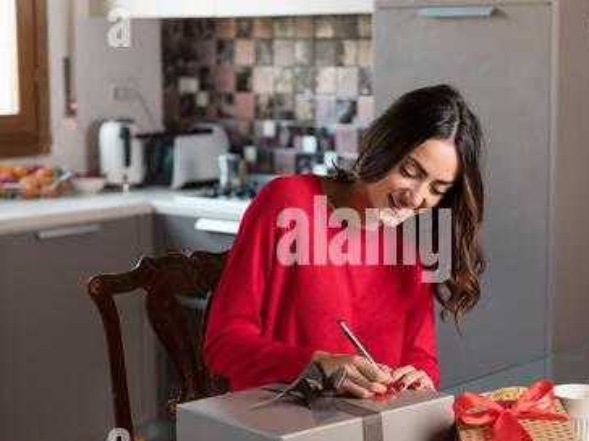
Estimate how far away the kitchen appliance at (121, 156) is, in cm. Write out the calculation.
Edge pixels: (121, 119), (121, 185)
Physical span ≈ 21.9 cm
Span in the image = 185 − 119 = 66 px
Focal length ≈ 1240 px
Depth = focal length × physical span ÷ span in the image = 1240 × 21.9 ÷ 66 = 411.5 cm
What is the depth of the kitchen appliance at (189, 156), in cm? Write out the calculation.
Edge pixels: (142, 149), (229, 149)
Physical span ≈ 29.2 cm
Span in the image = 229 − 142 = 87 px
Depth = focal length × physical span ÷ span in the image = 1240 × 29.2 ÷ 87 = 416.2 cm
